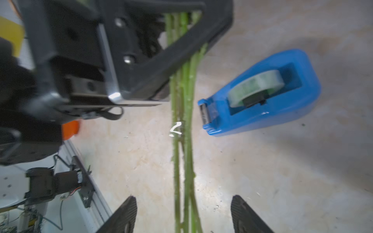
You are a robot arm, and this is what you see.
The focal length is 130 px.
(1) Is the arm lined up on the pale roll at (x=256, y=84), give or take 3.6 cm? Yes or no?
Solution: no
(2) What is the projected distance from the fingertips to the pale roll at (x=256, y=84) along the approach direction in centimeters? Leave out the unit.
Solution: 5.3
